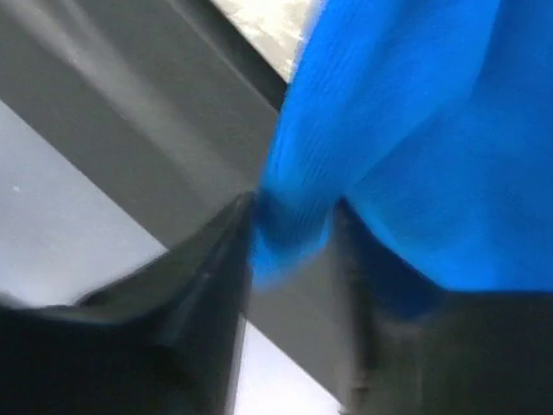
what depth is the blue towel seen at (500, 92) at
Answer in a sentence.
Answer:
The camera's distance to the blue towel comes out to 166 mm.
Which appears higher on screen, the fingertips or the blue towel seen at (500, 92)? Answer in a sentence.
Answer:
In the image, the blue towel seen at (500, 92) appears higher than the fingertips.
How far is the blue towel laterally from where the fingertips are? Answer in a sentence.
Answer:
Relative to the jaws, the side-to-side position of the blue towel is 68 mm to the right.
